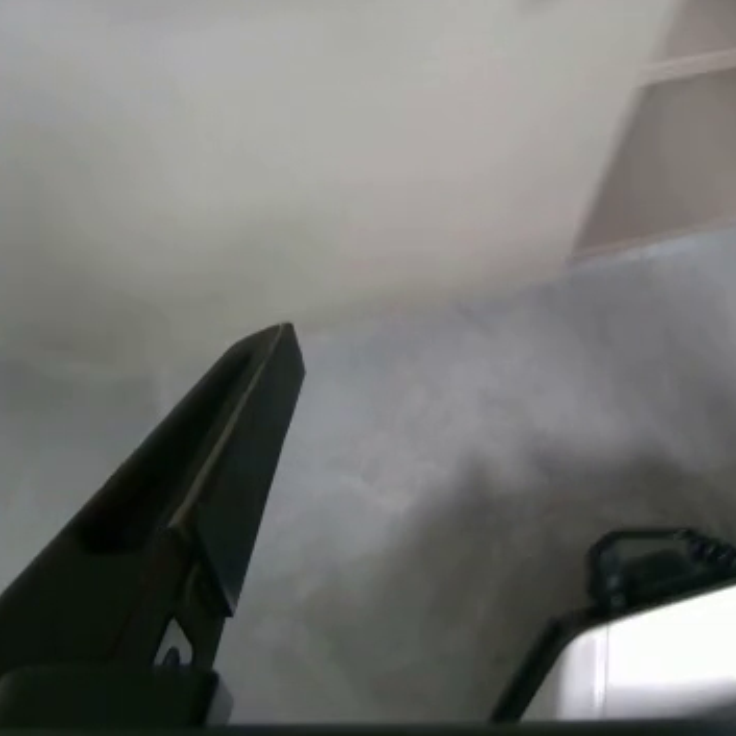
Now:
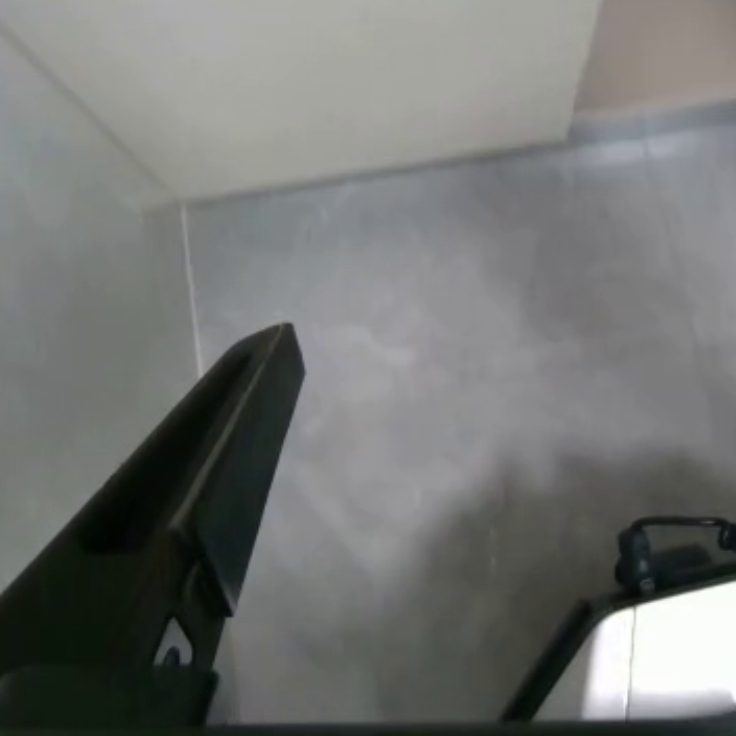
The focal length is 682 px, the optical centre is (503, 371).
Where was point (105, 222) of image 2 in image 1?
[60, 431]
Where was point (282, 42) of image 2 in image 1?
[242, 262]
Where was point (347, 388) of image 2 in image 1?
[338, 545]
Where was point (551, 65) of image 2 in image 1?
[544, 232]
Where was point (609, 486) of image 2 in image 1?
hidden
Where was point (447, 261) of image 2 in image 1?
[437, 398]
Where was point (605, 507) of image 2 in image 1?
hidden
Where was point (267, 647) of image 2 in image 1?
out of view
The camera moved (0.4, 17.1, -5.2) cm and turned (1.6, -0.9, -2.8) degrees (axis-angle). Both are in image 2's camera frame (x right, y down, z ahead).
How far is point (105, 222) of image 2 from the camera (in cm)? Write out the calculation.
In image 1: (60, 431)
Lens distortion: small
With the camera's turn undone = (60, 431) rotated by (-1.6, 0.9, 2.8) degrees = (71, 428)
Parallax in y = 428 − 222 = 206 px
Pixels from centre = 428 − 371 = 57 px
Depth = (focal length × move down − pixels from centre × move ahead) ÷ parallax = (682 × 17.1 − 57 × (-5.2)) ÷ 206 = (11662.2 − (-296.4)) ÷ 206 = 11958.6 ÷ 206 = 58.1 cm
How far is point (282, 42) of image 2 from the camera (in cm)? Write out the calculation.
In image 1: (242, 262)
Lens distortion: small
With the camera's turn undone = (242, 262) rotated by (-1.6, 0.9, 2.8) degrees = (260, 270)
Parallax in y = 270 − 42 = 228 px
Pixels from centre = 270 − 371 = -101 px
Depth = (focal length × move down − pixels from centre × move ahead) ÷ parallax = (682 × 17.1 − (-101) × (-5.2)) ÷ 228 = (11662.2 − 525.2) ÷ 228 = 11137 ÷ 228 = 48.8 cm
